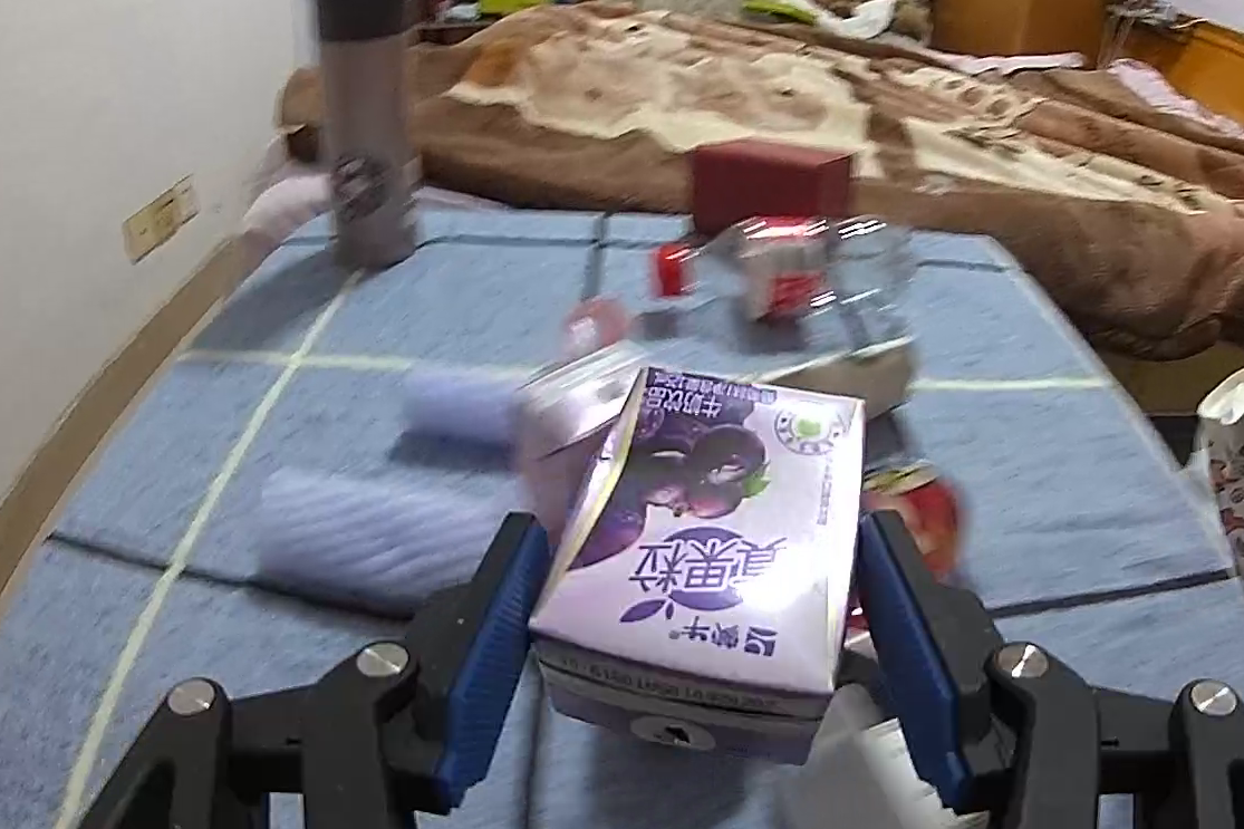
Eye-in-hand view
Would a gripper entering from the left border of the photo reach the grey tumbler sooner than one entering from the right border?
Yes.

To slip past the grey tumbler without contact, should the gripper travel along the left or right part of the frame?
Right.

